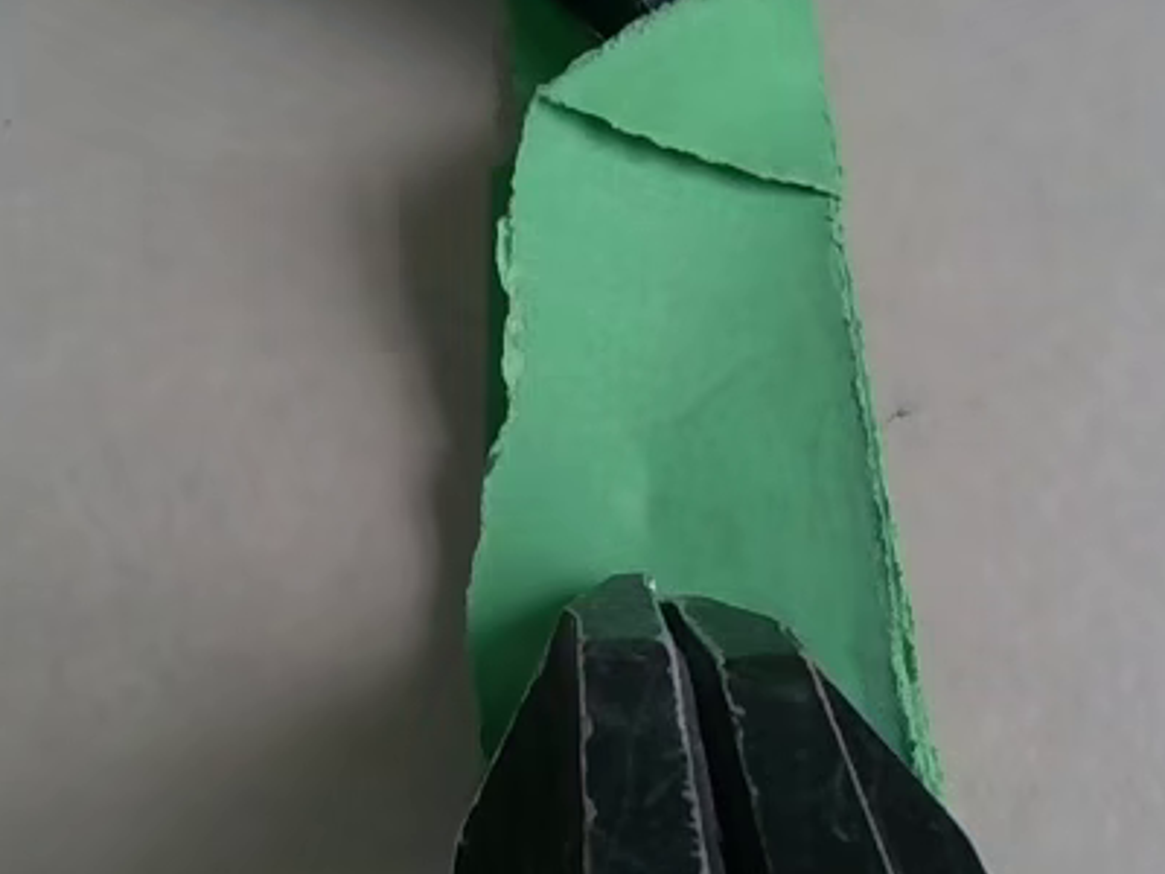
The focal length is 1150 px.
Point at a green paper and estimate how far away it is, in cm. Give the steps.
Pixel: (685, 441)
Opposite edges: (499, 404), (861, 348)
Size in pixels = √((861 - 499)² + (404 - 348)²) = 366 px
Physical size ≈ 3.9 cm
Distance from the camera = focal length × physical size / size in pixels = 1150 × 3.9 / 366 = 12.3 cm
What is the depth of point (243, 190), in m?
0.125
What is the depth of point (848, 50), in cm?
13.8
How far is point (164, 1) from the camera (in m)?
0.133
